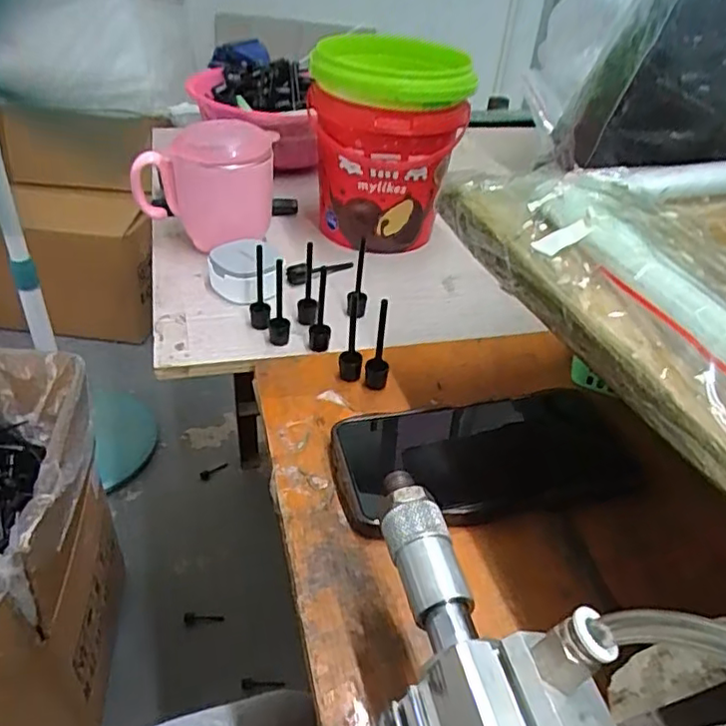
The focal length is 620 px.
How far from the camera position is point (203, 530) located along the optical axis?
115.6cm

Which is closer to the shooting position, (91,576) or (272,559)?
(91,576)

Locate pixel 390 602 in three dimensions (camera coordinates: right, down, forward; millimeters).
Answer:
(13, 110, 285)

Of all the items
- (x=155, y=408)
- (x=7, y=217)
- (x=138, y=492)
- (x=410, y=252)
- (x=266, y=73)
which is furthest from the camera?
(x=155, y=408)

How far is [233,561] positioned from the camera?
1.098m

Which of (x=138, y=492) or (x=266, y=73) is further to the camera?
(x=138, y=492)

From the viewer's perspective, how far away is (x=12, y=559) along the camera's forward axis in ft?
1.933

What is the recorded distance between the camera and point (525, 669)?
6.71 inches

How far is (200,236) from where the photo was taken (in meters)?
0.586

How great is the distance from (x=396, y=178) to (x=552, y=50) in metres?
0.322

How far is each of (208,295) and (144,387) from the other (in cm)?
118.4

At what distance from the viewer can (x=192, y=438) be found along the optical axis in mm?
1336

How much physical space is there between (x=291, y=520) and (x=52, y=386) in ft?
2.026

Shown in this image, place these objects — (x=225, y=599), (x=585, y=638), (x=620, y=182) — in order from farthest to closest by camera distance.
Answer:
(x=225, y=599), (x=620, y=182), (x=585, y=638)

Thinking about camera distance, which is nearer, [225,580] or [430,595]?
[430,595]

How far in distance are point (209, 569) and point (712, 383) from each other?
102.9 cm

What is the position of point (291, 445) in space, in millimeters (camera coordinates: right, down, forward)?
(-41, 48, 359)

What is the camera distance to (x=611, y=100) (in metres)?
0.419

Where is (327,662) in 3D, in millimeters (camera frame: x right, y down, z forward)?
(-15, 127, 263)

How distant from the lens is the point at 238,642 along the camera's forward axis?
1.003 metres

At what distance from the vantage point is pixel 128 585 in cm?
105.1

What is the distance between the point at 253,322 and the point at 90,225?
1125 mm

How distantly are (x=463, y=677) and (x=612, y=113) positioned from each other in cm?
38.3
